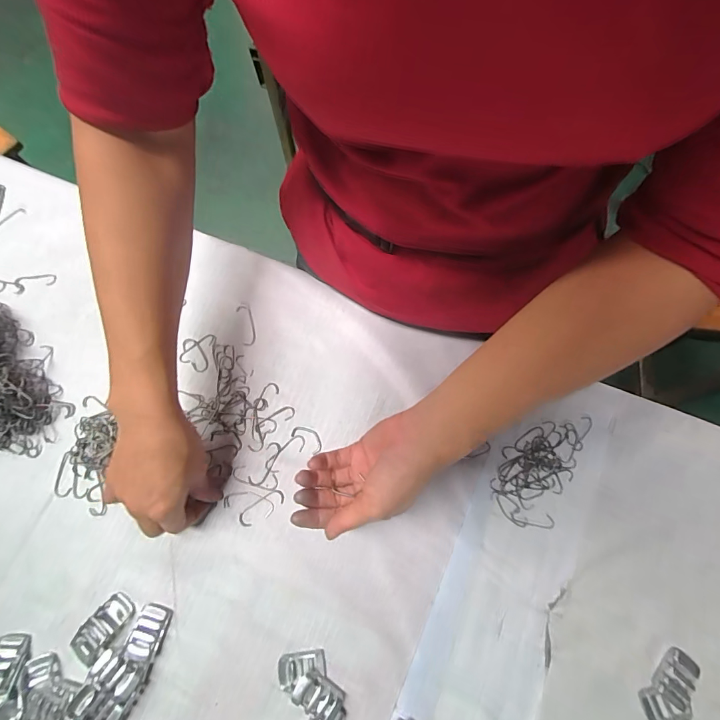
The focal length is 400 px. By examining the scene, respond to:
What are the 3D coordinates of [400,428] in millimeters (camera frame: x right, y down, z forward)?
(31, 51, 299)

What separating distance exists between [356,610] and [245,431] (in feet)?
0.62

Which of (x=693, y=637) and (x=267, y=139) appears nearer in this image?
(x=693, y=637)

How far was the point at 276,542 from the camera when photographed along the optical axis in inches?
14.41

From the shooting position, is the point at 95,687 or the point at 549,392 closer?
the point at 549,392

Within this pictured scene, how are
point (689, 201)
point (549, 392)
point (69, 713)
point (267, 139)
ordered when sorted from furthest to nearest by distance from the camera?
point (267, 139) → point (69, 713) → point (549, 392) → point (689, 201)

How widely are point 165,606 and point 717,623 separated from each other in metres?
0.48

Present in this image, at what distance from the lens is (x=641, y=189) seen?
0.805 feet

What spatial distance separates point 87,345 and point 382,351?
1.040 feet

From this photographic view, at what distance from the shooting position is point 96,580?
0.36 m

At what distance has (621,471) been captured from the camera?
37.8 centimetres

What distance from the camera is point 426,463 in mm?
278

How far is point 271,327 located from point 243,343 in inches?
1.35

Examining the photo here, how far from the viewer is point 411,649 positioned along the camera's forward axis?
1.116 feet

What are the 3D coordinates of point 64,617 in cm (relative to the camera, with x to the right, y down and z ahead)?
(-26.3, 22.8, 35.4)

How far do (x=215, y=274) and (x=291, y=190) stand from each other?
12.7 centimetres

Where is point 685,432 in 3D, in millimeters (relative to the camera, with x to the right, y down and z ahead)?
(312, 70, 384)

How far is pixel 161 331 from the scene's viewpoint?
0.29 meters

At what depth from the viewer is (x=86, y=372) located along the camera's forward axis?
1.372 ft

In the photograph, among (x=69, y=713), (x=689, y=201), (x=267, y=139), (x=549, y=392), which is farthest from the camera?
(x=267, y=139)

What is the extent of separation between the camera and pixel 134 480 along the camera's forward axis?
0.993 ft

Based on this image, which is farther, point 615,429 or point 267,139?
point 267,139

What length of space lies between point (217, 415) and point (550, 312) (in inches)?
12.24
